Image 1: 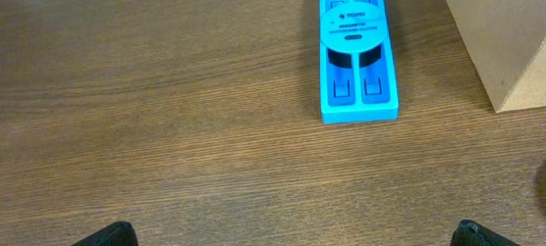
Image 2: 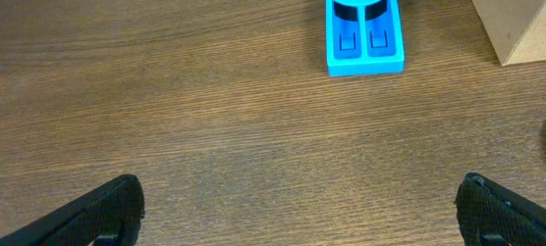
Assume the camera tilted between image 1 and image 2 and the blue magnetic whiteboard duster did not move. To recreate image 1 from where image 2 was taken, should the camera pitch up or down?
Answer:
Up.
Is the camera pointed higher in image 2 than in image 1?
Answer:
No.
